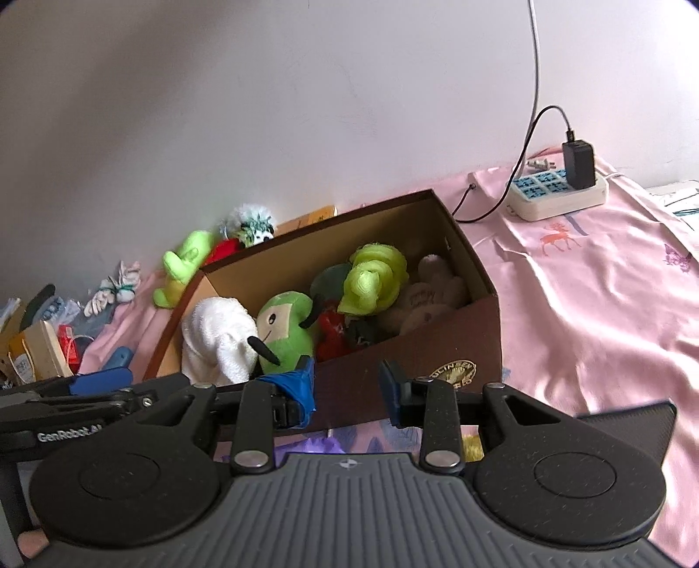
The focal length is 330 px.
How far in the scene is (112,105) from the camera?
1.623 feet

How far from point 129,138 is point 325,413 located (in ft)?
2.296

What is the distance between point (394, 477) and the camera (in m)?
0.052

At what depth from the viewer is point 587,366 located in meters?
0.224

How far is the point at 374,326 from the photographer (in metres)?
0.330

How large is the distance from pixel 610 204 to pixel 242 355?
1.782ft

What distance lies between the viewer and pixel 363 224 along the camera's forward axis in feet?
1.253

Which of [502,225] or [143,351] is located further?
[143,351]

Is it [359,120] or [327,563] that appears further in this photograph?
[359,120]

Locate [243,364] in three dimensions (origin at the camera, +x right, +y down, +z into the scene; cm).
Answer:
(-10.0, 7.3, 28.8)

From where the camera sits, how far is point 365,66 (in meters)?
0.486

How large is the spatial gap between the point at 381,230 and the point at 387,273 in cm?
8.3

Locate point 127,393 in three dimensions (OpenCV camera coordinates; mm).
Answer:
(-111, 53, 128)

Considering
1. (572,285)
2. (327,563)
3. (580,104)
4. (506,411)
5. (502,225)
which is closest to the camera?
(327,563)

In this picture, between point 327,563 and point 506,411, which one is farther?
point 506,411

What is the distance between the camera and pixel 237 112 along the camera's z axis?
1.758ft

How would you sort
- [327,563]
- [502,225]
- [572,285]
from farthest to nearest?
[502,225] → [572,285] → [327,563]

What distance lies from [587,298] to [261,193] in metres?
0.603

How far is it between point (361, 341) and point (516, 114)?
1.785 ft

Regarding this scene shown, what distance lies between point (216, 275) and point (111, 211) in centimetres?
52.0

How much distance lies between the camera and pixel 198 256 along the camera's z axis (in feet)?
2.052

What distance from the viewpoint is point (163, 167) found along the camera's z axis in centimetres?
59.6

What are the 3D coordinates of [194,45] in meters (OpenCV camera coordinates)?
(-0.298, -0.458, 0.444)
